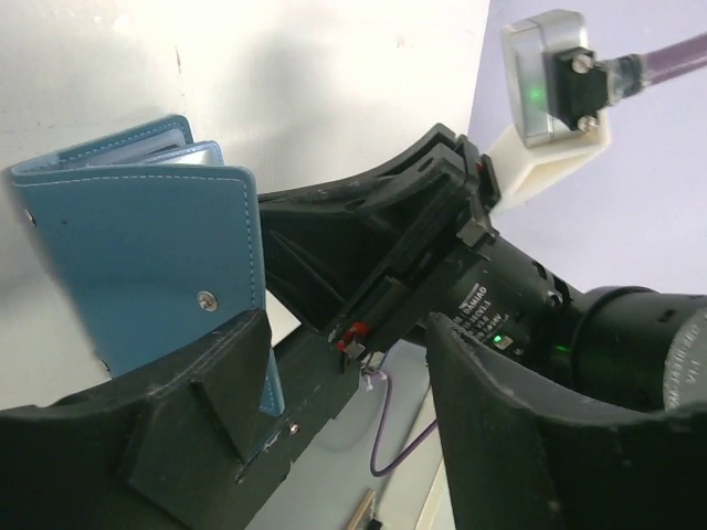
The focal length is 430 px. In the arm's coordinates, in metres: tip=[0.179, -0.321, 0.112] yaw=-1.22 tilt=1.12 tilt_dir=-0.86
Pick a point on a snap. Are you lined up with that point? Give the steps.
Snap: pixel (204, 298)
Going straight down, the gripper lands at: (139, 246)
Gap right in the picture ≈ -0.022 m, after correcting for the viewing angle (in raw pixels, the point is right of the landing spot)
Gap up in the picture ≈ 0.007 m, after correcting for the viewing angle (in raw pixels, the point is below the landing spot)
Picture right, in the arm's axes = (cos(yaw), sin(yaw)) = (cos(-1.22), sin(-1.22)) = (0.344, -0.939)
Picture up, in the arm's axes = (-sin(yaw), cos(yaw)) = (0.939, 0.344)
Move = gap right · picture right + gap up · picture up = -0.022 · (0.344, -0.939) + 0.007 · (0.939, 0.344) = (-0.001, 0.023) m
Goal = tip + move = (0.179, -0.321) + (-0.001, 0.023) = (0.178, -0.298) m
Distance to move = √((-0.001)² + 0.023²) = 0.023 m
Lined up (within 0.02 m)? 0.023 ≥ 0.02, so no
